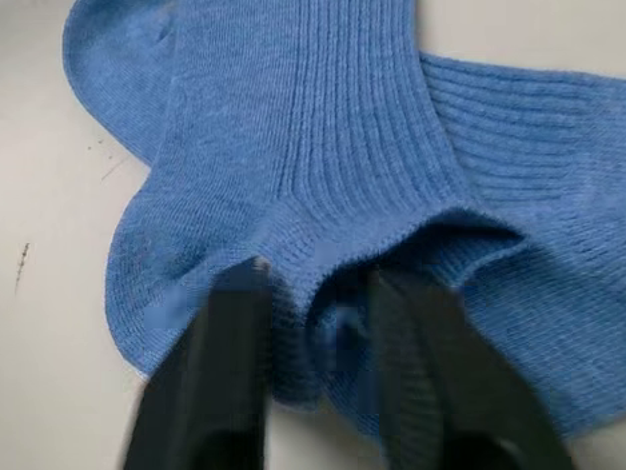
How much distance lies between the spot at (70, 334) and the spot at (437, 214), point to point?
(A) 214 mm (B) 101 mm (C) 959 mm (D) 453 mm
(B)
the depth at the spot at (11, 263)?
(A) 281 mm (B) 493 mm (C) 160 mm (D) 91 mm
(C)
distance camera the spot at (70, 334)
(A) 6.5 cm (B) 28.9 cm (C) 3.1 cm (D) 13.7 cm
(D)
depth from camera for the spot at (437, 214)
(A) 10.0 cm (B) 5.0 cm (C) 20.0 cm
(A)
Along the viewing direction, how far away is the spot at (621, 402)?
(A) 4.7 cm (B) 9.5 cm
(B)
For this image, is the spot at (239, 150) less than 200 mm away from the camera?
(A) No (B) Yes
(B)
